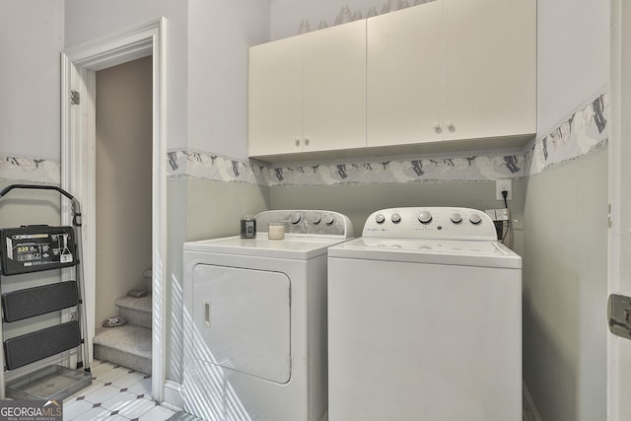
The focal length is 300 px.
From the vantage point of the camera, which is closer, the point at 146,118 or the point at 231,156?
the point at 231,156

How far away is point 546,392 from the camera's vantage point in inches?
51.5

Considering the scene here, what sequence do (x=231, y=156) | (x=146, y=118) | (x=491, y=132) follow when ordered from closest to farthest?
(x=491, y=132) < (x=231, y=156) < (x=146, y=118)

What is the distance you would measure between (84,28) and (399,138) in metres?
2.15

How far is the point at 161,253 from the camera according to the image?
1698 mm

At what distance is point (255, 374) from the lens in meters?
1.41

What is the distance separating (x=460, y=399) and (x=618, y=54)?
3.55 ft

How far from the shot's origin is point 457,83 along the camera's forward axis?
156 cm

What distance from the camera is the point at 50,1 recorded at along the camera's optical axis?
2018mm

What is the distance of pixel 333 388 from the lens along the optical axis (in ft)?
4.17

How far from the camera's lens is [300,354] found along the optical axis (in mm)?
1308

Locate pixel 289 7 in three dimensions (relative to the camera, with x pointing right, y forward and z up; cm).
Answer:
(-20, 230, 154)

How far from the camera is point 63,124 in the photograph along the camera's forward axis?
6.64ft

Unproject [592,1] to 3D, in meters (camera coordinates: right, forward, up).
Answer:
(0.80, 0.89, 0.61)

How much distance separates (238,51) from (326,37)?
596 millimetres

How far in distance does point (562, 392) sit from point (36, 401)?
2392 millimetres

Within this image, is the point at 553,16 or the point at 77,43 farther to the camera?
the point at 77,43

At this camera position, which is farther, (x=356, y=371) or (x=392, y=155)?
(x=392, y=155)

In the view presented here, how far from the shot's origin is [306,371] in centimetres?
130

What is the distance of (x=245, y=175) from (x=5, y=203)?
138cm

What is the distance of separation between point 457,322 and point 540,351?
2.22ft

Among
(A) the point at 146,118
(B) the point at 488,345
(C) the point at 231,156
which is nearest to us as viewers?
(B) the point at 488,345

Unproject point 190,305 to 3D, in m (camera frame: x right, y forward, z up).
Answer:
(-0.65, 1.59, -0.49)
